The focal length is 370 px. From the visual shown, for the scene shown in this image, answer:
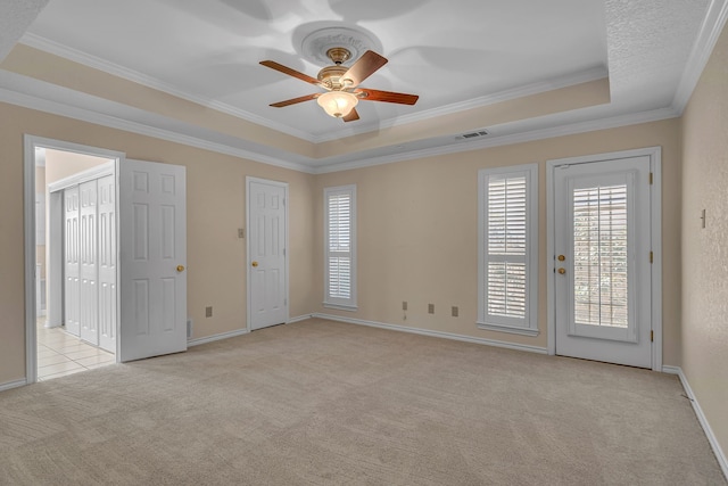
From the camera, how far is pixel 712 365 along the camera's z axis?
93.0 inches

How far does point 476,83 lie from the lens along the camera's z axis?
150 inches

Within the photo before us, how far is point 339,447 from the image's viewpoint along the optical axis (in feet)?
7.62

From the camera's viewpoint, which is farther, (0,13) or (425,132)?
(425,132)

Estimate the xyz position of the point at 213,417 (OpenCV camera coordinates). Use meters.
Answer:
(-1.09, 1.26, 2.72)

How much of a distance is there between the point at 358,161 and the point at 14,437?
4.69m

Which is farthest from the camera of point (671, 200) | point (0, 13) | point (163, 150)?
point (163, 150)

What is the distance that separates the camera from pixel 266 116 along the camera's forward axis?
4.77m

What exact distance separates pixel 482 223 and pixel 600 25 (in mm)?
2336

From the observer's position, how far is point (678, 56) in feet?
8.57

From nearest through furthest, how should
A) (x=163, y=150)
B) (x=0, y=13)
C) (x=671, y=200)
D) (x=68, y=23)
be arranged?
(x=0, y=13) → (x=68, y=23) → (x=671, y=200) → (x=163, y=150)

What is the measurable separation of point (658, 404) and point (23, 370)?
530 cm

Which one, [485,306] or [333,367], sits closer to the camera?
[333,367]

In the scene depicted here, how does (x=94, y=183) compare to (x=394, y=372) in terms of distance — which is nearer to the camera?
(x=394, y=372)

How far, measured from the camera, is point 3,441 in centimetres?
239

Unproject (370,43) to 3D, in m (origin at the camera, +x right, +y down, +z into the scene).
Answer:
(0.05, -1.60, 3.01)

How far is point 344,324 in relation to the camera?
5.71 meters

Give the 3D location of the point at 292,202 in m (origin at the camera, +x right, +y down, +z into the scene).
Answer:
(-1.13, -0.65, 5.97)

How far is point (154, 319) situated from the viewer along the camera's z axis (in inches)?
162

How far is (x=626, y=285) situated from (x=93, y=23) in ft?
16.9

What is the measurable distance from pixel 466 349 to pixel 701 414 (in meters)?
2.12

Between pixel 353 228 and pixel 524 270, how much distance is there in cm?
259

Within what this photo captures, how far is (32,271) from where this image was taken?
3.36 m
